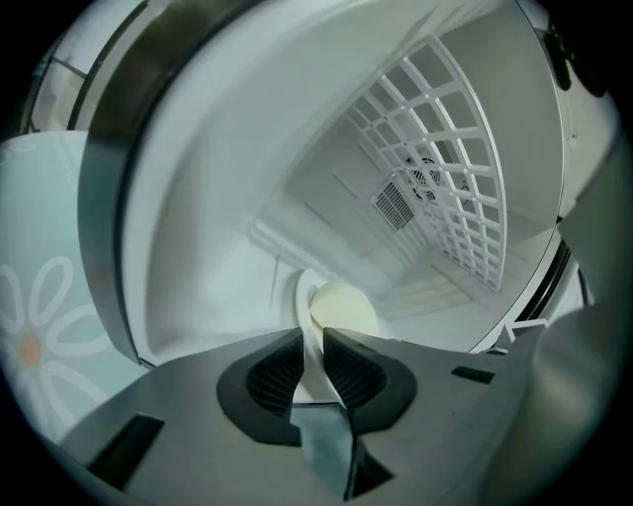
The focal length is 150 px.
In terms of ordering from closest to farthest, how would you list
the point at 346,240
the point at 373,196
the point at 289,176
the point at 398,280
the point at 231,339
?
the point at 231,339 → the point at 289,176 → the point at 373,196 → the point at 346,240 → the point at 398,280

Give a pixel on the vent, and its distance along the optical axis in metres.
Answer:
[395,207], 0.240 metres

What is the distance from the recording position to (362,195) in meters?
0.22

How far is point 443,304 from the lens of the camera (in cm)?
23.4

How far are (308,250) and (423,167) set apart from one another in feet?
0.65

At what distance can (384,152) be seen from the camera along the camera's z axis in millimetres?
191

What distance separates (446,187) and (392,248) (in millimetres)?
168

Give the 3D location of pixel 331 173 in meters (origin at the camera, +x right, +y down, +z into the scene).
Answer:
(0.022, -0.115, 0.198)

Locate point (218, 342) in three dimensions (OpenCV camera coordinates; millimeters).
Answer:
(-56, 51, 69)

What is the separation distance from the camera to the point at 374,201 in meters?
0.23

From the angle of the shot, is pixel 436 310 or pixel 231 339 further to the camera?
pixel 436 310

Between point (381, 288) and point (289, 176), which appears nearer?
point (289, 176)

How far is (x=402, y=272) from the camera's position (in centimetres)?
31.5

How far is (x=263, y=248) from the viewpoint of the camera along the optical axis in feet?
0.59

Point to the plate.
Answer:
[341,309]

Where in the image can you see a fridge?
(209, 199)

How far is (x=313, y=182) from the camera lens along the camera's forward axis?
0.20 meters

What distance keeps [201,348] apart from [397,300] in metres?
0.37

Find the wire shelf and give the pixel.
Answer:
(455,169)

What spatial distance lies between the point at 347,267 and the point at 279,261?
0.14m

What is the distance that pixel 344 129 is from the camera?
0.17 metres
